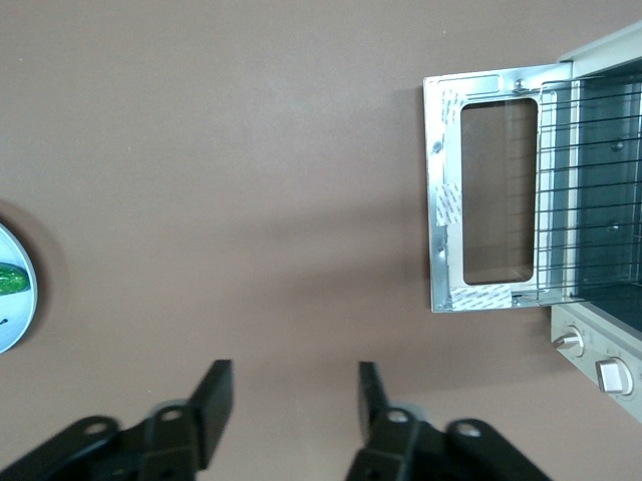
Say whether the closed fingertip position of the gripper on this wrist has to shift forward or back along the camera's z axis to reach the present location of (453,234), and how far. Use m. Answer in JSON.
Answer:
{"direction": "forward", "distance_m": 0.327}

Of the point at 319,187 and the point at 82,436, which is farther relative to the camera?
the point at 319,187

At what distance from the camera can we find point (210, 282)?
1.750ft

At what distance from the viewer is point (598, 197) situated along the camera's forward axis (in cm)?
45.8

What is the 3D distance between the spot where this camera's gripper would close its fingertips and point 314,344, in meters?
0.408

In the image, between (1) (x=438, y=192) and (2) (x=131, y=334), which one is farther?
(2) (x=131, y=334)

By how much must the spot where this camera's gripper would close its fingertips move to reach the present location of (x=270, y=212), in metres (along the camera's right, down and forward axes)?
(-0.063, -0.091, 0.357)

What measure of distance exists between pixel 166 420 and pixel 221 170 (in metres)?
0.432

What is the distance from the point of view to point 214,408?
0.123 metres

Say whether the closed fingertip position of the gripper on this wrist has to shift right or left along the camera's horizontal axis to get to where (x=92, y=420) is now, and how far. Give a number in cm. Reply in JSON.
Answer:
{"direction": "left", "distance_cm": 5.4}

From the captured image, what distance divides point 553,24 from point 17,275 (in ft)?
2.467

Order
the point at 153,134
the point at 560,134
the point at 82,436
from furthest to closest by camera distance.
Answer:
the point at 153,134 → the point at 560,134 → the point at 82,436

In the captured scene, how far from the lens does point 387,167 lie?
0.500m

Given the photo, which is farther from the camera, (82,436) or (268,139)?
(268,139)

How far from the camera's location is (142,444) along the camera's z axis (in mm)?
93

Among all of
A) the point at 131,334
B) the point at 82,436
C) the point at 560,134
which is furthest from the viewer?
the point at 131,334

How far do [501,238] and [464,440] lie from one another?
474mm

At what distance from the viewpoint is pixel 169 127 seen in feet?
1.607

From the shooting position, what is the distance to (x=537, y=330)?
546 mm

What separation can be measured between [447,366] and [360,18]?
48.0 cm

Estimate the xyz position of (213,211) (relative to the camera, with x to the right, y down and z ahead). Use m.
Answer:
(-0.149, -0.039, 0.513)

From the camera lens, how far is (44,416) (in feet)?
1.907

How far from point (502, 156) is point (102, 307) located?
1.905 ft

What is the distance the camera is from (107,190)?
507 mm

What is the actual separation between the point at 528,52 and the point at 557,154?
133 mm

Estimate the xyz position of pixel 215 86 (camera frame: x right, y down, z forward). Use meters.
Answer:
(-0.137, -0.193, 0.479)

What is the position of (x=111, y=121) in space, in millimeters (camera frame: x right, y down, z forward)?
(-272, -153, 489)
